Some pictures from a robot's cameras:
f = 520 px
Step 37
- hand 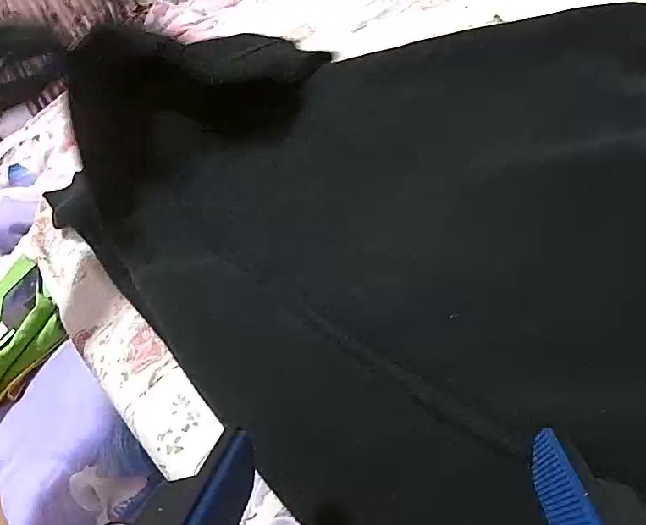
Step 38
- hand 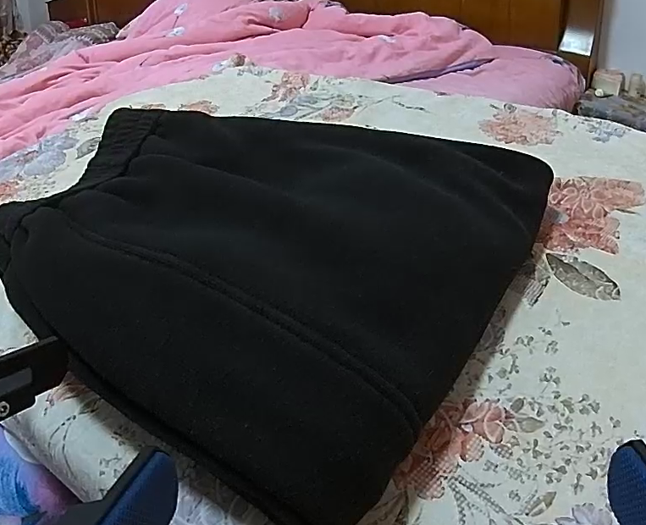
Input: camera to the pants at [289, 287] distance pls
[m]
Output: The pants at [289, 287] sits about 0.234 meters away.
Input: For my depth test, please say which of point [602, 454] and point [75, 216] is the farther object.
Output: Point [75, 216] is the farther one.
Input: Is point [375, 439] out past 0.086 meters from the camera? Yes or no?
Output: yes
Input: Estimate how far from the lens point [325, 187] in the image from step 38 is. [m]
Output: Depth: 0.309 meters.
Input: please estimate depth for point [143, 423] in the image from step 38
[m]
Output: About 0.204 meters.
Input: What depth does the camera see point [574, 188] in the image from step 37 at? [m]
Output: About 0.177 meters from the camera.
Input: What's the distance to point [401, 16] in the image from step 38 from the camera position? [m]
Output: That's 1.549 meters.
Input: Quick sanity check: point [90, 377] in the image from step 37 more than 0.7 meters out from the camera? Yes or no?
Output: no
